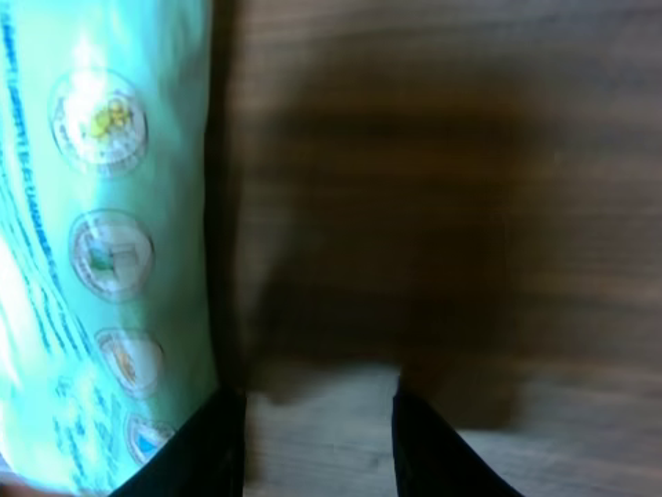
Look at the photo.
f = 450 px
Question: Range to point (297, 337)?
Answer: 4.0 inches.

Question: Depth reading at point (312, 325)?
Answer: 3.9 inches.

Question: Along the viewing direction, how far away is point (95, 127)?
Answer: 2.8 inches.

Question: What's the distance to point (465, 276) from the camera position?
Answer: 3.5 inches.

